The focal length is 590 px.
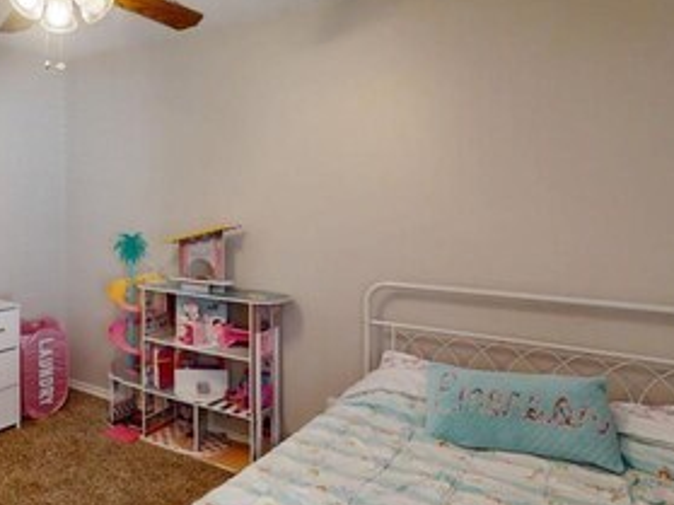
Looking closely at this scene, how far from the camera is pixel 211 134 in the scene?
338 cm

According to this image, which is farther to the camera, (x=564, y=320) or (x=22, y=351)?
(x=22, y=351)

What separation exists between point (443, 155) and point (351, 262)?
0.68m

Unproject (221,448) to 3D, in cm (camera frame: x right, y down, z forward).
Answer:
(-67, 108, 333)

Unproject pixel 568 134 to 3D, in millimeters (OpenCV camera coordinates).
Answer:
(891, -506, 2754)

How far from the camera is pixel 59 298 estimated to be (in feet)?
12.9

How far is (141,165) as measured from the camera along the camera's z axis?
359cm

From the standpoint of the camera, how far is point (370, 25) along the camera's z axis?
2992mm

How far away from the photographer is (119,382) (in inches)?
137

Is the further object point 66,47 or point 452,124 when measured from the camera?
point 66,47

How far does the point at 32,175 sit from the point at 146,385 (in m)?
1.66

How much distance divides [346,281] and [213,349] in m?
0.78

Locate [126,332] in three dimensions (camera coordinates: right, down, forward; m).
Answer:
(-1.30, 0.50, 3.49)

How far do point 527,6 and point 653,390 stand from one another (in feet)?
5.27

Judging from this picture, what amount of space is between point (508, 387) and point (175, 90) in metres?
2.35

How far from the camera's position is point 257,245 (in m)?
3.35

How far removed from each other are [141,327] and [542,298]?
203cm

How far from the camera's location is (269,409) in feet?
10.7

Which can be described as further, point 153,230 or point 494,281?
point 153,230

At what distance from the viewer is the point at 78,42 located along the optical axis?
340cm

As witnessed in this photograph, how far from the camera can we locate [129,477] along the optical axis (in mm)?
2879
